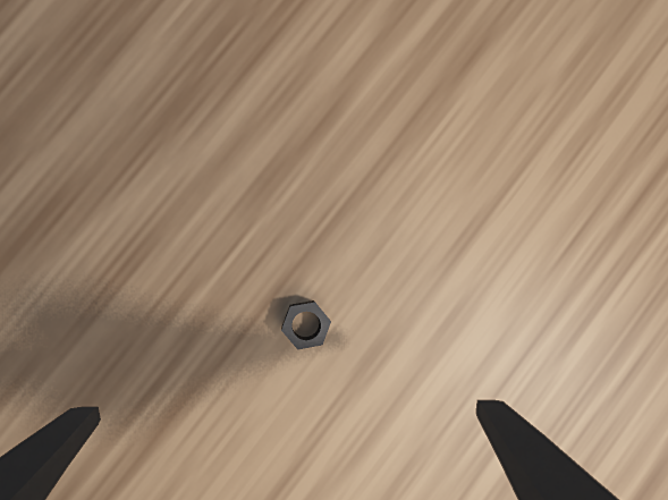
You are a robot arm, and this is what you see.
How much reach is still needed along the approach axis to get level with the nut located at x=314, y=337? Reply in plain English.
The approach depth from the fingertips to the nut located at x=314, y=337 is about 4.0 centimetres.
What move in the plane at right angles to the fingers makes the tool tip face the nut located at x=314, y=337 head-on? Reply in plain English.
Before approaching the nut located at x=314, y=337, the arm must first move 0.6 centimetres right and 0.3 centimetres up.
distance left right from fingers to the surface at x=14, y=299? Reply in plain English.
With respect to the gripper tips, the lateral displacement of the surface at x=14, y=299 is 10.0 centimetres left.
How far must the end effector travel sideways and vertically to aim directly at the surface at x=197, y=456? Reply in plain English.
To face the surface at x=197, y=456 head-on, the hand should translate 3.8 centimetres left and 4.1 centimetres down.
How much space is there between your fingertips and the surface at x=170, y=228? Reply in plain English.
The separation between the fingertips and the surface at x=170, y=228 measures 8.2 centimetres.
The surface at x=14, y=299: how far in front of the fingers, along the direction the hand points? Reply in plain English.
The fingertips would draw even with the surface at x=14, y=299 after a forward move of 4.2 centimetres.
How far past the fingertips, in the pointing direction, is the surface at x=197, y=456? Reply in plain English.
Moving straight along its axis, the tool tip reaches the level of the surface at x=197, y=456 after 3.0 centimetres.
